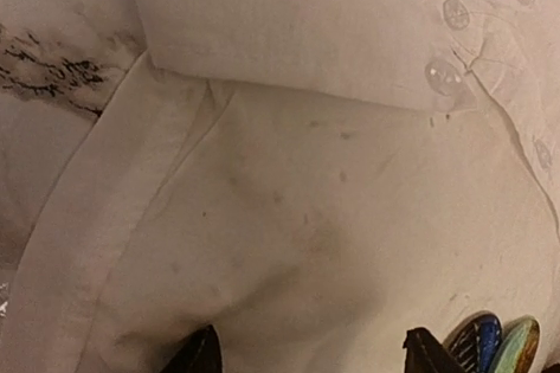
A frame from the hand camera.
(1) fingertips to the button at column 455, row 12, forward component along the approach axis only in centimetres? Roughly is fine.
Solution: 8
(2) distance left right from fingers to the shirt at column 352, row 150 in centimetres? Roughly is fine.
Solution: right: 1
(3) How much reach is still needed along the approach axis to get level with the shirt at column 352, row 150 in centimetres? Roughly is fine.
Solution: 4
(4) Which horizontal and vertical shift centers the end effector on the button at column 455, row 12 in centimetres? Roughly is fine.
Solution: right: 5, up: 7
